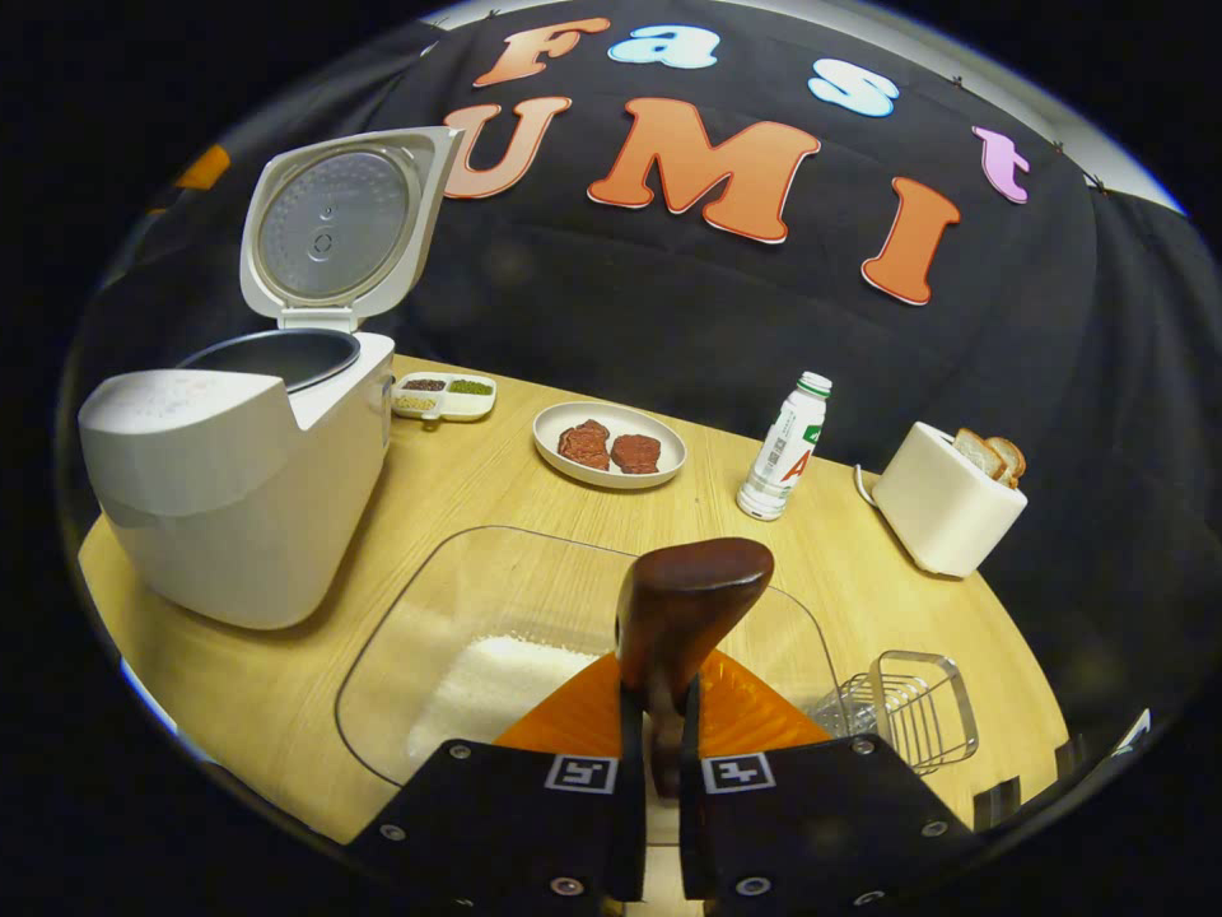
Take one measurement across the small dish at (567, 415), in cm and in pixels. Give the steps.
Physical size ≈ 20.8 cm
Opposite edges: (534, 430), (684, 460)
Size in pixels = √((684 - 534)² + (460 - 430)²) = 153 px
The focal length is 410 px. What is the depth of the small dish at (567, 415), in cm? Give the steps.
Depth = focal length × physical size / size in pixels = 410 × 20.8 / 153 = 55.7 cm
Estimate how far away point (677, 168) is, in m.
0.541
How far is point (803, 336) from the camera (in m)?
0.696
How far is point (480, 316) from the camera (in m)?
0.737
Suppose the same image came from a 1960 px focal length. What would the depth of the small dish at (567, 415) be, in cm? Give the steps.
Depth = focal length × physical size / size in pixels = 1960 × 20.8 / 153 = 266.5 cm
